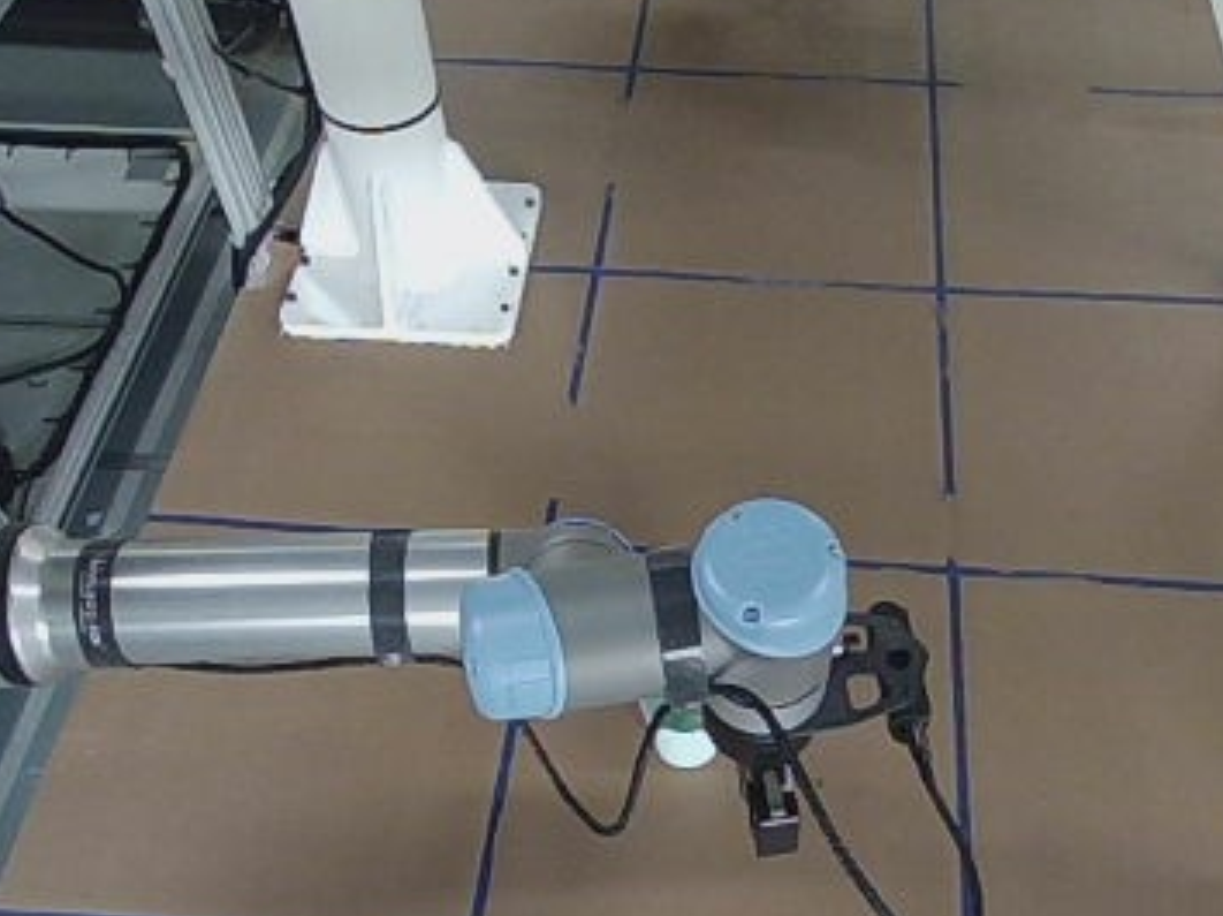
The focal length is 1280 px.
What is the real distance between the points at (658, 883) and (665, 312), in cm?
68.1
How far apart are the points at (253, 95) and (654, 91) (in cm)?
55.6
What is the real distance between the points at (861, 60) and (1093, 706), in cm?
101.5
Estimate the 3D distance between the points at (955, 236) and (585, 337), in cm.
46.3
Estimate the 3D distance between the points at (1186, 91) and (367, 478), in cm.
119.0
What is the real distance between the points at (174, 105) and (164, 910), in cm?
80.5
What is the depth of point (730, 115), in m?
1.656
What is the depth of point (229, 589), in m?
0.727
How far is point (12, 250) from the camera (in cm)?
257.5
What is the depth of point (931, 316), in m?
1.447
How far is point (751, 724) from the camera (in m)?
0.721
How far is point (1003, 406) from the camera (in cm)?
136.4
